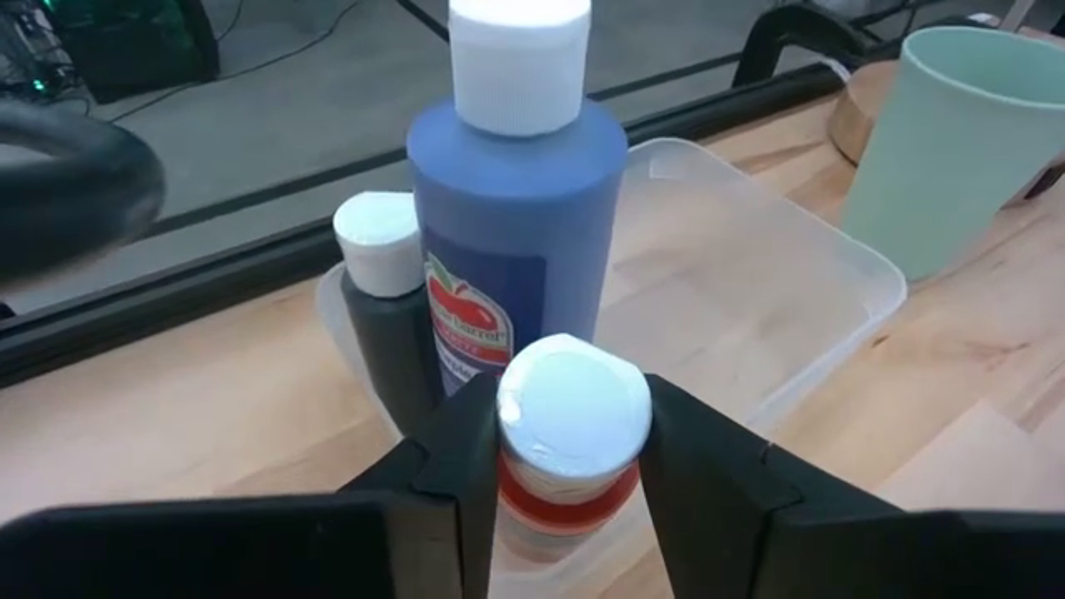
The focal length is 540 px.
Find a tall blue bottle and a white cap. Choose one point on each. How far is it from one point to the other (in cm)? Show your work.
Tall blue bottle: at (516, 148), depth: about 10.6 cm
White cap: at (520, 39), depth: about 9.4 cm
Offset across the image: about 1.6 cm
Depth offset = 10.6 - 9.4 = 1.2 cm
Distance = sqrt(offset across the image^2 + depth offset^2) = sqrt(1.6^2 + 1.2^2) = 2.0 cm
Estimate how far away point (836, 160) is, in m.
0.373
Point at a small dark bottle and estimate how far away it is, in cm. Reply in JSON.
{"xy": [375, 218], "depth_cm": 15.4}
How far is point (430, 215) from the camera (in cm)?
11.2
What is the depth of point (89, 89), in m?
2.166
